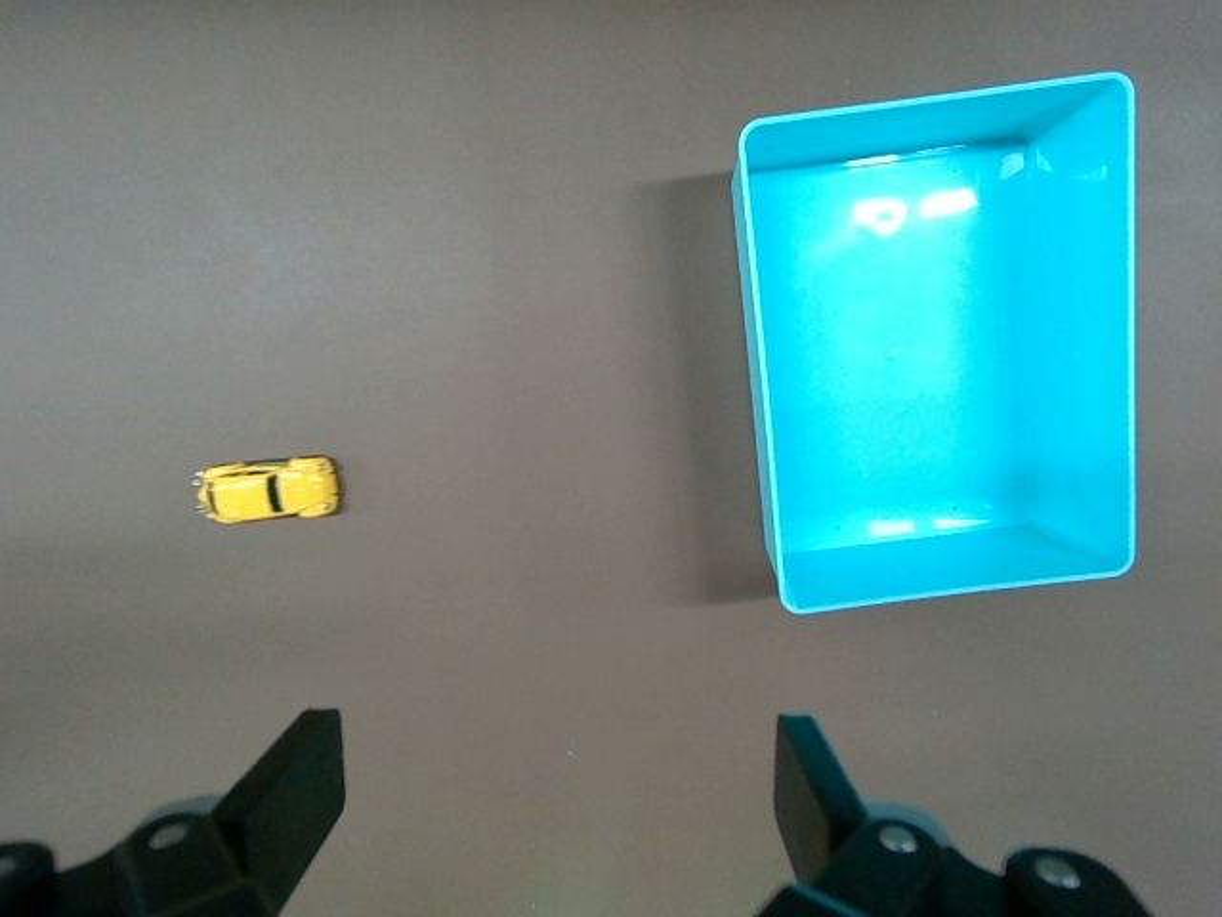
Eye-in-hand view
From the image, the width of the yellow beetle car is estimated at 4 cm.
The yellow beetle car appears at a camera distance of 57 cm.
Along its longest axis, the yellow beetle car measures 11 cm.
